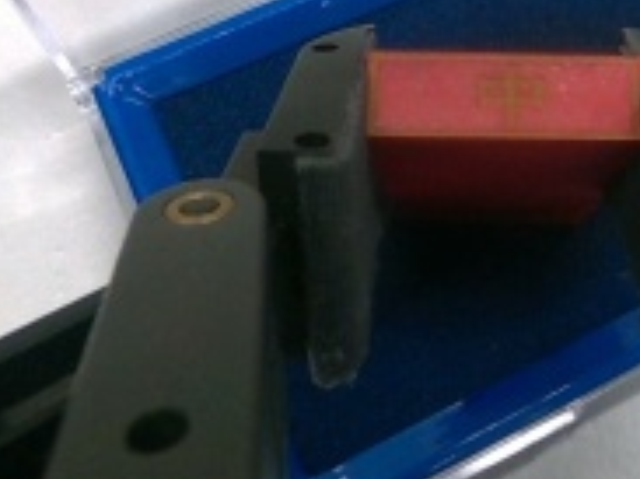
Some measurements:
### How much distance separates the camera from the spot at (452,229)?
120 mm

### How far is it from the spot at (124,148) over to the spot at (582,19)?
81 mm

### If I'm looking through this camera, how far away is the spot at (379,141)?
94 mm

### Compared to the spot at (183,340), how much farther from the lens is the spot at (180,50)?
66 mm

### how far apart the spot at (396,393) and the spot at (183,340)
58 mm

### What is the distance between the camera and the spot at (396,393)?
115 mm

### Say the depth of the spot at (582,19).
126 mm

